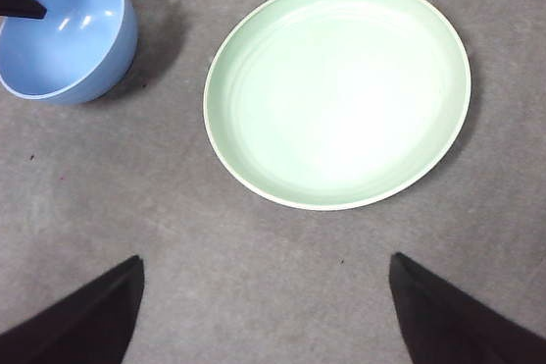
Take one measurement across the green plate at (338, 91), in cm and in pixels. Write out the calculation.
Actual size: about 20.0 cm
Edge pixels: (204, 94), (470, 94)
Apparent size = 470 - 204 = 266 px
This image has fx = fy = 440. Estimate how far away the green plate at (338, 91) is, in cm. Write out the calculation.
Distance = focal length * actual size / apparent size = 440 * 20.0 / 266 = 33.1 cm
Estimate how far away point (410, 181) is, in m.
0.298
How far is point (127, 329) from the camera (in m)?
0.111
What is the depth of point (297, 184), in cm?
33.2
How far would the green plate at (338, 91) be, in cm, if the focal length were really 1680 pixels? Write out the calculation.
Distance = focal length * actual size / apparent size = 1680 * 20.0 / 266 = 126.3 cm
